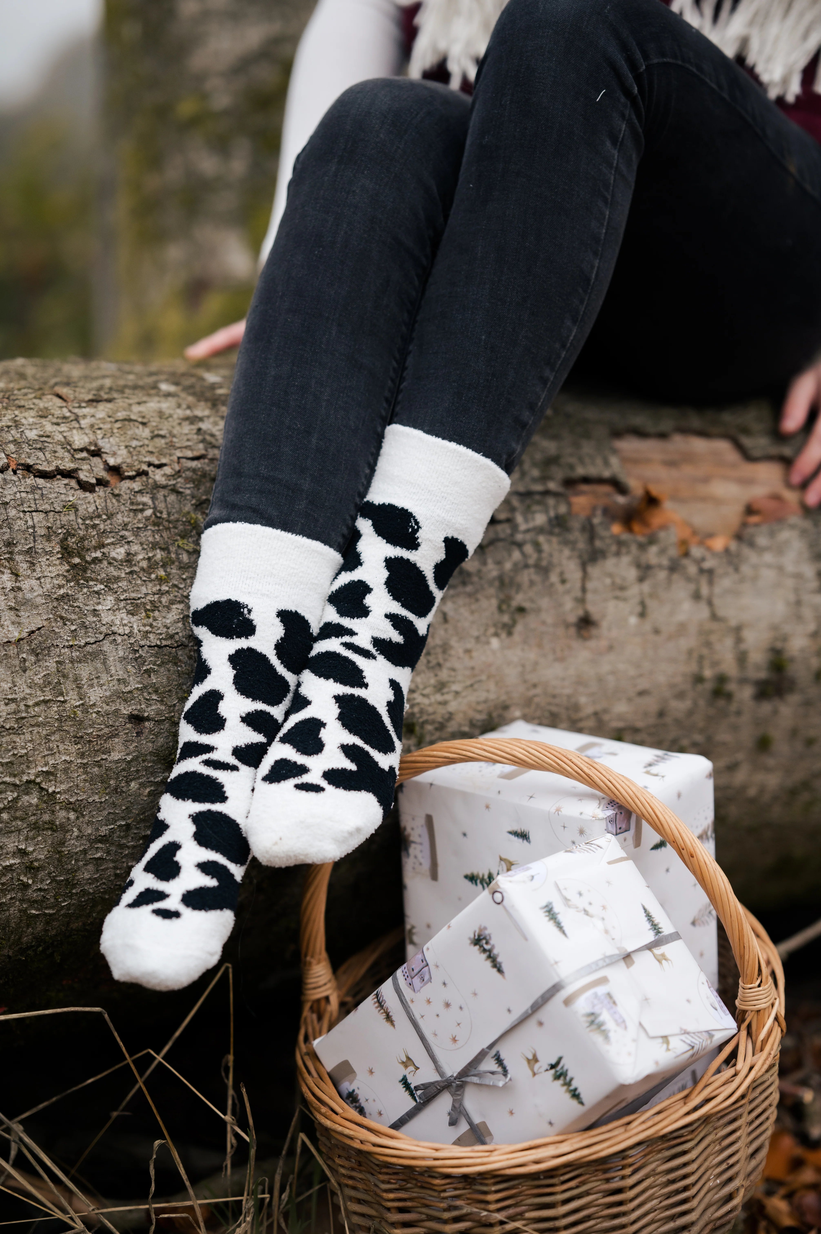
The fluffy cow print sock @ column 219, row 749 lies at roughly 0.609 meters from the camera.
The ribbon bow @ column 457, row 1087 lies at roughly 0.606 meters from the camera.
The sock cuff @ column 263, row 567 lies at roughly 0.634 meters from the camera.
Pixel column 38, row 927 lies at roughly 0.676 meters from the camera.
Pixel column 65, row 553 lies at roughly 0.697 meters from the camera.
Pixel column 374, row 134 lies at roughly 0.716 meters from the camera.
